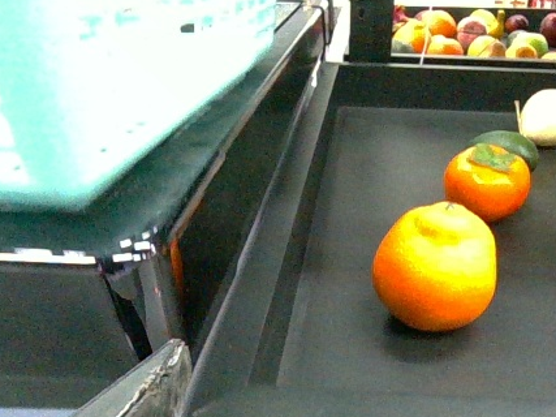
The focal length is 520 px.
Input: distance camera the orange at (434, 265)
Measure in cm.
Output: 34.6 cm from the camera.
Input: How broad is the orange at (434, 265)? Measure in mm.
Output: 86 mm or so.
